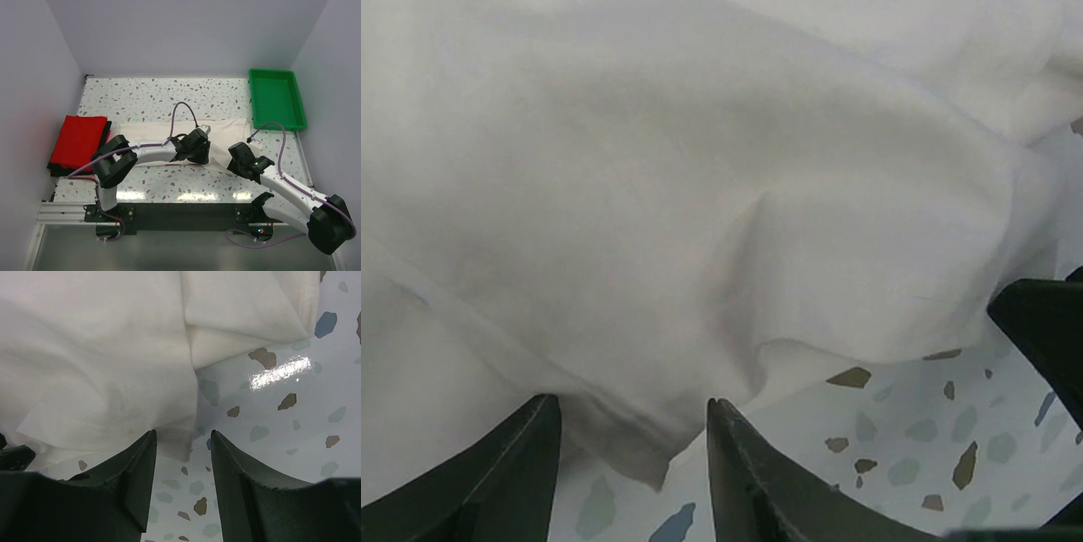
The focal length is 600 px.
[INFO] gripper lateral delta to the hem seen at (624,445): left by 3 millimetres
